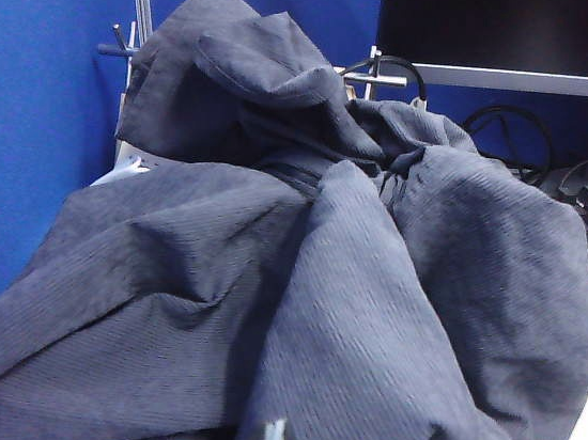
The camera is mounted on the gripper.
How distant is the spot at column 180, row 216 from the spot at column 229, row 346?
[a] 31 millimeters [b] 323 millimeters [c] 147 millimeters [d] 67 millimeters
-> d
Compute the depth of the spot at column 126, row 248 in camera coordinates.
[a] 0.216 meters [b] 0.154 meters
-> a
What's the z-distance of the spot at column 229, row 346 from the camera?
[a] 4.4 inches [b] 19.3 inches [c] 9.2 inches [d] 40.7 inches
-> c
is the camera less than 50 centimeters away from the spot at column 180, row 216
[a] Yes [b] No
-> a
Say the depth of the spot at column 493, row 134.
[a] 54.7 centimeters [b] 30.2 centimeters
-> a
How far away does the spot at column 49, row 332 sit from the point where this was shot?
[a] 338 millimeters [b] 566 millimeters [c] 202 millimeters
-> c
